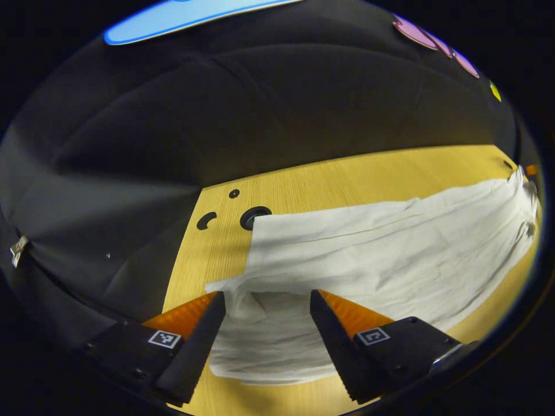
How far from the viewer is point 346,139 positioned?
1.014 feet

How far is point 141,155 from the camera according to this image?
0.265 m

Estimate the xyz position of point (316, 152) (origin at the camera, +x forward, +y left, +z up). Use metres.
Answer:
(0.340, -0.077, 0.123)

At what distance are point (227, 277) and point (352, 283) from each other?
0.502ft

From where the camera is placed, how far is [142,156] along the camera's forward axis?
0.878 feet

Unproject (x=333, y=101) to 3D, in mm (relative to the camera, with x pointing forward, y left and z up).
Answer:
(230, -89, 183)

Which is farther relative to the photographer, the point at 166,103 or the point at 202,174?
the point at 202,174

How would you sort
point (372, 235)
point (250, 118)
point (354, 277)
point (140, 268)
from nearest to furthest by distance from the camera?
point (354, 277), point (372, 235), point (250, 118), point (140, 268)

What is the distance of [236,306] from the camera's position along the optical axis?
16.4cm

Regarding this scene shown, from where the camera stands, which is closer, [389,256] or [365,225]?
[389,256]

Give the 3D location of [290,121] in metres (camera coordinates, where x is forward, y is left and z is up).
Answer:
(0.264, -0.023, 0.157)

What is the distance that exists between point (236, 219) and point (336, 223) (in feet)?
0.537

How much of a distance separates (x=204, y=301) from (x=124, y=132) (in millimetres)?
315

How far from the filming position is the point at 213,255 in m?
0.254

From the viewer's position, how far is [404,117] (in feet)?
0.812

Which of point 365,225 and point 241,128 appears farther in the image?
point 241,128

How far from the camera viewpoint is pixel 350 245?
0.692ft

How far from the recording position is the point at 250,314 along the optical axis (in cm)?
16.2

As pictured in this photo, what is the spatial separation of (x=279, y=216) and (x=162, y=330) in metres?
0.234

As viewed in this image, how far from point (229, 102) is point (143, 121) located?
14.3 centimetres

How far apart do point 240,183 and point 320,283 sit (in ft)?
0.963

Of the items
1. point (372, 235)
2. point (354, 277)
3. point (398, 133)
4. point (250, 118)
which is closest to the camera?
point (354, 277)

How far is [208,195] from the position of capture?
0.388 meters
